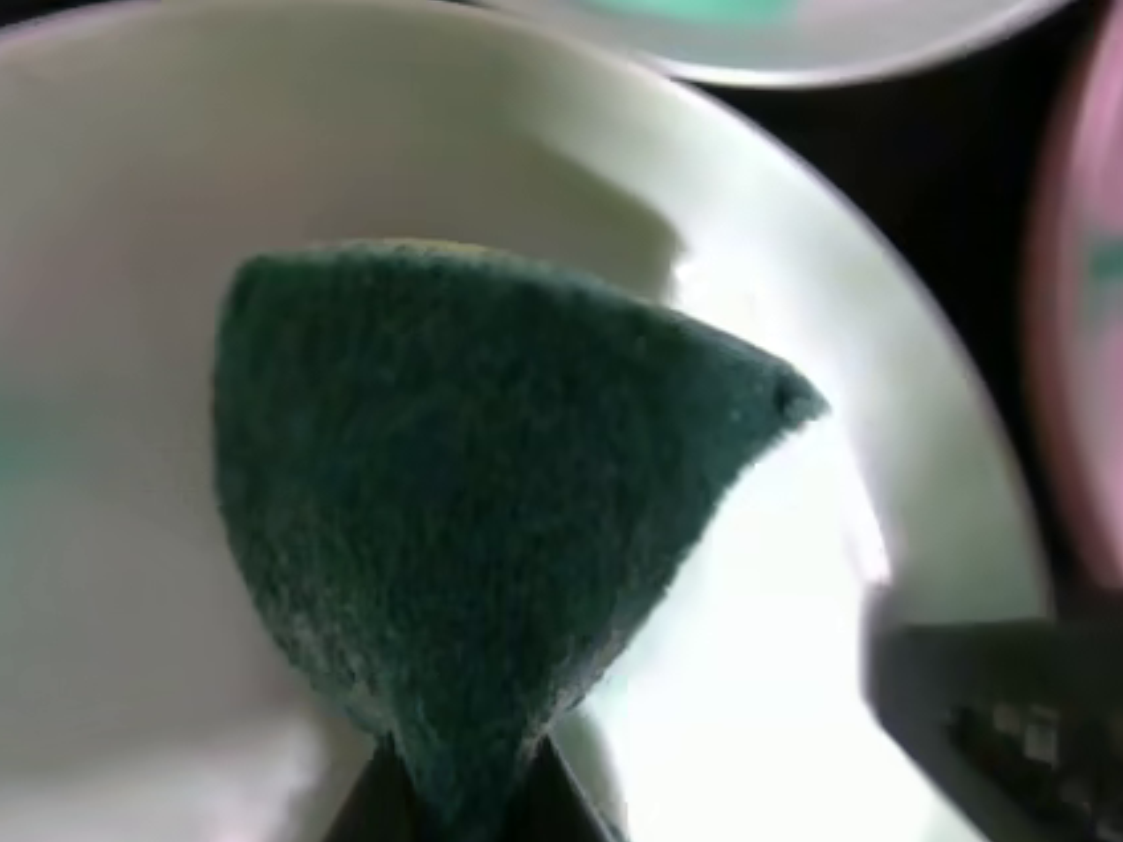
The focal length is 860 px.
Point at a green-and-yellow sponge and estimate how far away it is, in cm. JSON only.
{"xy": [459, 528], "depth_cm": 7.7}
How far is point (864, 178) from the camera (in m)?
0.13
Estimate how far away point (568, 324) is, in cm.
7.9
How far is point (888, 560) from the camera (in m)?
0.13
